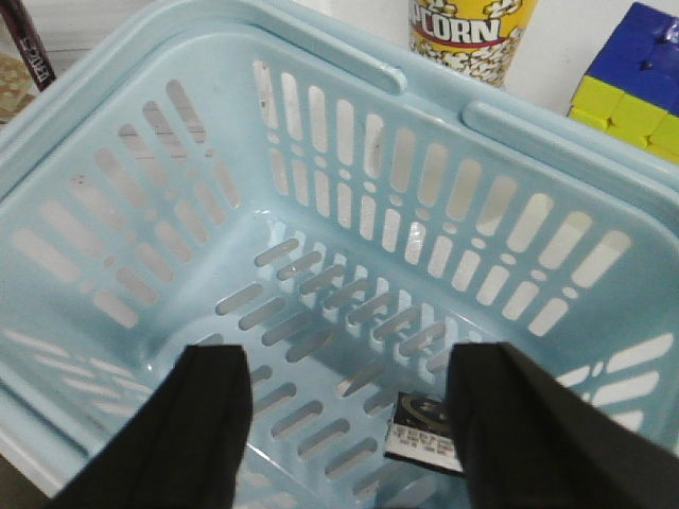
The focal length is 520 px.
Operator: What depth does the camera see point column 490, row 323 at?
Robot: 37.0cm
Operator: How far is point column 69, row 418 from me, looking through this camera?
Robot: 18.7cm
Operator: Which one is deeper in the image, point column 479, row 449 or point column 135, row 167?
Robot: Point column 135, row 167
